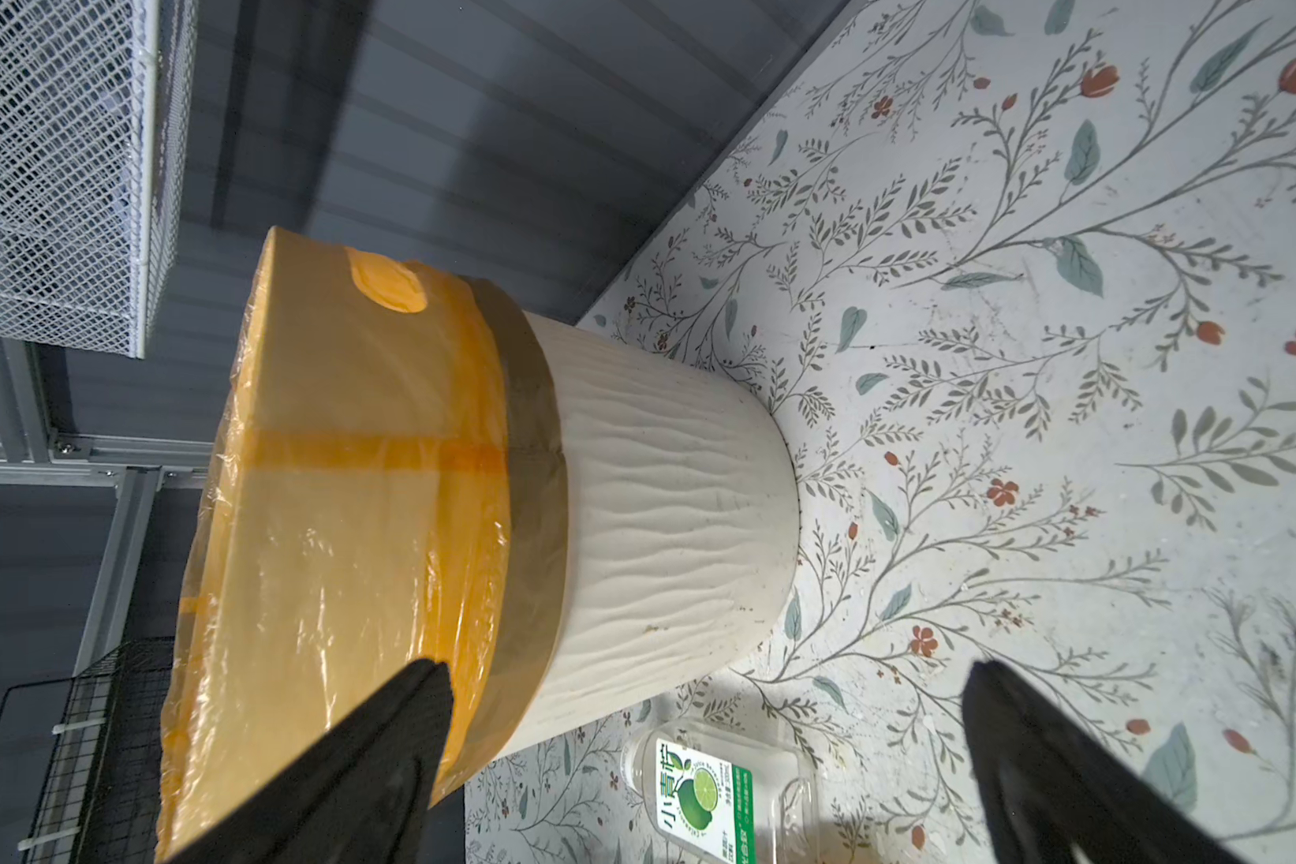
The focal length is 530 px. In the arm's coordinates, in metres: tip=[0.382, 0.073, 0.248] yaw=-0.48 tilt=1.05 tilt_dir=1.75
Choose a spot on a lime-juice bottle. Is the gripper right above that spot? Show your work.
Lime-juice bottle: at (727, 790)
Spot straight below the gripper: (1070, 602)
Offset right in the picture ≈ -0.195 m
Offset up in the picture ≈ -0.111 m
Picture right, in the arm's axes = (cos(yaw), sin(yaw)) = (cos(-0.48), sin(-0.48)) = (0.887, -0.462)
Picture up, in the arm's axes = (-sin(yaw), cos(yaw)) = (0.462, 0.887)
Move = offset right * picture right + offset up * picture up = -0.195 * (0.887, -0.462) + (-0.111) * (0.462, 0.887) = (-0.224, -0.008) m
Goal = tip + move = (0.382, 0.073) + (-0.224, -0.008) = (0.158, 0.065) m
Length of the move = sqrt((-0.224)^2 + (-0.008)^2) = 0.224 m
Lined up (within 0.02 m)? 0.224 >= 0.02, so no
